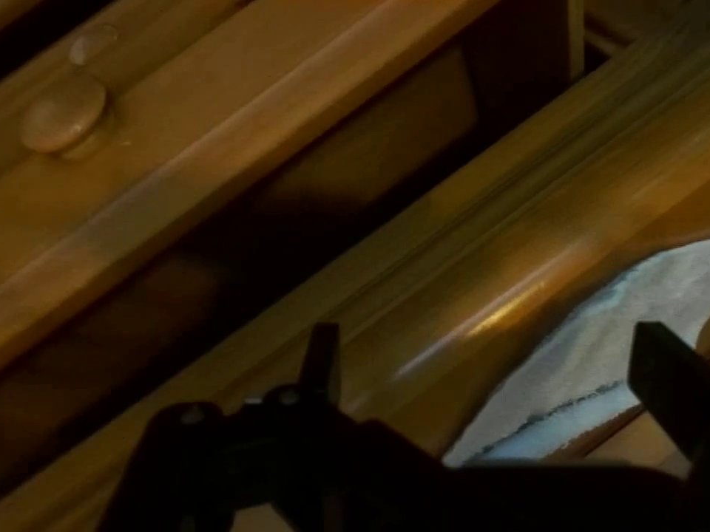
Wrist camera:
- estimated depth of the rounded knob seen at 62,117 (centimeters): 24.2
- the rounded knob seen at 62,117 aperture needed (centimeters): 4.2
